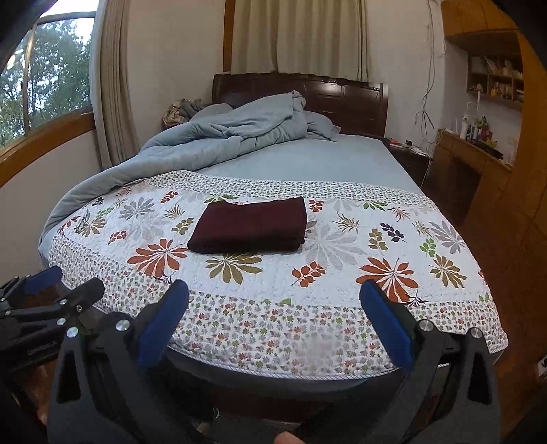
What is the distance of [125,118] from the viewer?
1271mm

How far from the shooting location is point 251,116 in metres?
1.389

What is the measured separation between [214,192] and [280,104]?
1.220 m

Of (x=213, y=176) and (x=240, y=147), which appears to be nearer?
(x=213, y=176)

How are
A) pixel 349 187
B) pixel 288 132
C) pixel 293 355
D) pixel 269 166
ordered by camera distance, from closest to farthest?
pixel 293 355
pixel 349 187
pixel 269 166
pixel 288 132

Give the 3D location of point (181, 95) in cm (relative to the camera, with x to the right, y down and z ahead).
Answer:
(-114.5, -157.4, 202.6)

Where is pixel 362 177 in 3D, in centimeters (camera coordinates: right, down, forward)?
(39.2, -20.7, 86.4)

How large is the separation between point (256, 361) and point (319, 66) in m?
2.295

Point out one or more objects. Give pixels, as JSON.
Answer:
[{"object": "window", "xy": [38, 88]}]

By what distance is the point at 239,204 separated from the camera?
0.692 metres

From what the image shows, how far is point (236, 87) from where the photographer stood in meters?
1.904

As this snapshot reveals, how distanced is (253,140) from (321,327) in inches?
48.77

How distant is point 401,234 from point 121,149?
1.973 meters

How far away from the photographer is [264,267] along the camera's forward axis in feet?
1.536

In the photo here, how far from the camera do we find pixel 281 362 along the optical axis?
0.964 feet

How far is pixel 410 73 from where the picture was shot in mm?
1485

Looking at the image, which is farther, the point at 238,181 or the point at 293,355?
the point at 238,181

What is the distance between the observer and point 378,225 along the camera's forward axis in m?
0.581
